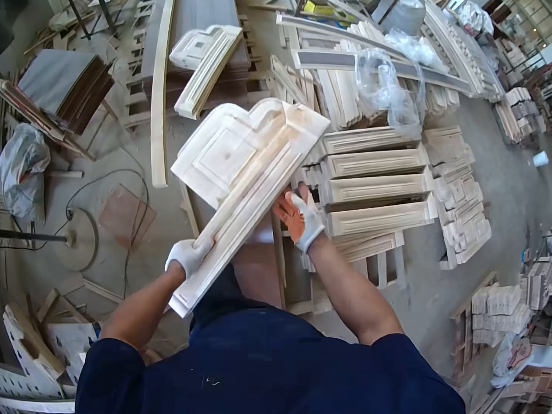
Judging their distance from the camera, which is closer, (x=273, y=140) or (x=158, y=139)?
(x=273, y=140)

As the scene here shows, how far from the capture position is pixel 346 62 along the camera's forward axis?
95.3 cm

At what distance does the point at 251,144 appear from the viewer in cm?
56.2

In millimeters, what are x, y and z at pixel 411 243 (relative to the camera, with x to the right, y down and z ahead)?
(1058, 299, 1627)

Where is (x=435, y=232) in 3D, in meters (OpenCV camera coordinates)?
(1.291, 0.229, 1.600)

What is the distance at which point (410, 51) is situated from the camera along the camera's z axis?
3.438ft

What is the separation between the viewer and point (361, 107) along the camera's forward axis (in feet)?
3.998

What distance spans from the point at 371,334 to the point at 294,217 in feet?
1.016

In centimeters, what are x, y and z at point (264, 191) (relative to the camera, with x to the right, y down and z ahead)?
(-2.6, -3.5, 54.1)

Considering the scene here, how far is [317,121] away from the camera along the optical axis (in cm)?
54.7

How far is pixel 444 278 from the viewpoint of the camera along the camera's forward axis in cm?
147.2

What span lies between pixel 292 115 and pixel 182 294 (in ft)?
1.729

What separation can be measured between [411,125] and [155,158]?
1216 mm

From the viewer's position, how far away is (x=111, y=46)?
1.286 meters

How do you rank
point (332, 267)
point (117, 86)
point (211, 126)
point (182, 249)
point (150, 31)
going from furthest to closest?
point (117, 86), point (150, 31), point (211, 126), point (182, 249), point (332, 267)

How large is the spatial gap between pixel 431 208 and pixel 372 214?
0.383 m

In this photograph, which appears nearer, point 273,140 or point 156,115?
point 273,140

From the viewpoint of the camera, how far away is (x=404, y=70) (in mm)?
1079

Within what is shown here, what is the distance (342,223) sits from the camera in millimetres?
894

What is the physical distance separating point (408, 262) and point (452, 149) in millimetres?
1012

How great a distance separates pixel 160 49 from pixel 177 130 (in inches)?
21.62

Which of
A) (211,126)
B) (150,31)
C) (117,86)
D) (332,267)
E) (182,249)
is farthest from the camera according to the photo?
(117,86)
